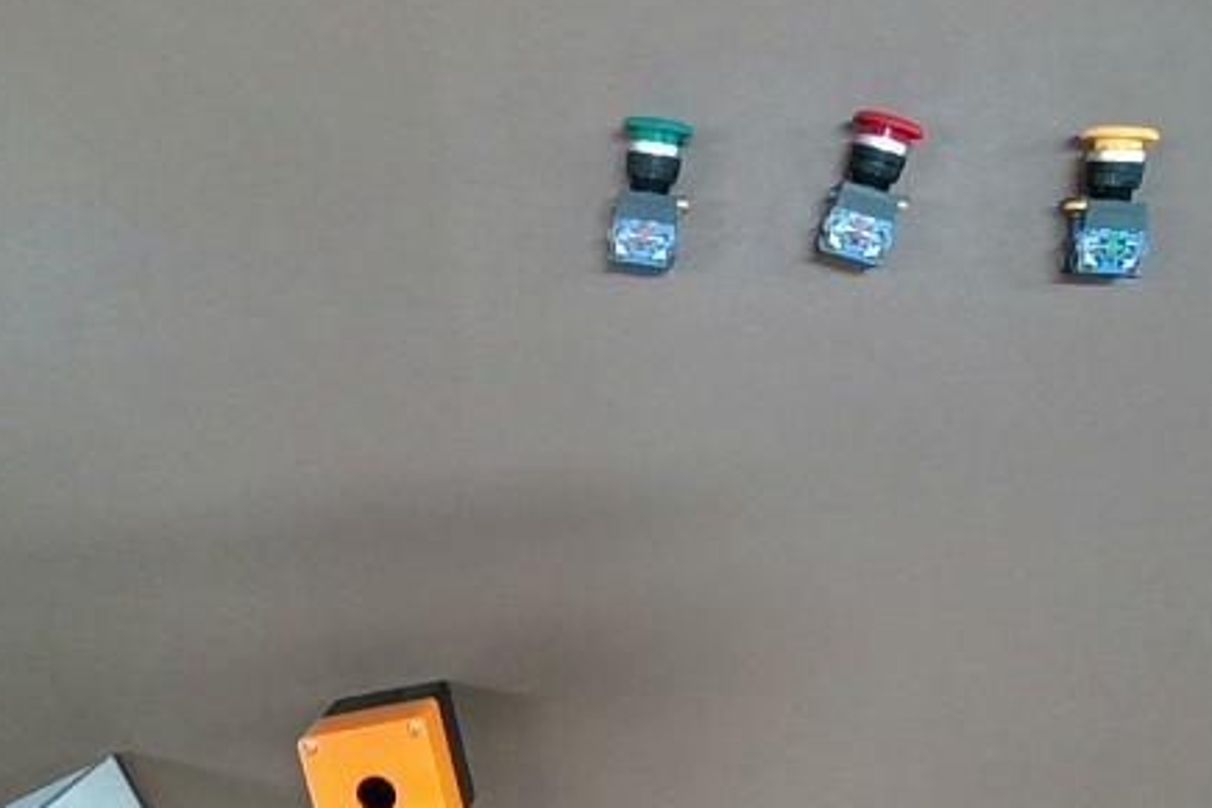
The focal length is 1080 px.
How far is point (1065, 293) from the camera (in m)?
0.596
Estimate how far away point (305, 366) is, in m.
0.613
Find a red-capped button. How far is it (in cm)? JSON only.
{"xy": [879, 123], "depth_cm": 56.1}
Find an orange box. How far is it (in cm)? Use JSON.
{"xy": [388, 781], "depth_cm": 59.0}
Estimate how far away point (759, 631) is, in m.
0.630
